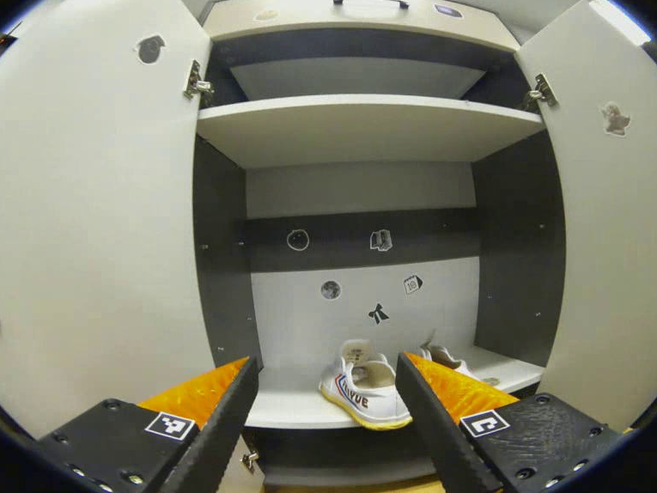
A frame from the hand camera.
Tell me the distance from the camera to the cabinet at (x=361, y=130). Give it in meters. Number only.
0.37
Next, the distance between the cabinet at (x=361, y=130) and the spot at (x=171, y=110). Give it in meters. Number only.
0.26
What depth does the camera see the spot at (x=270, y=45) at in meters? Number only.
0.30
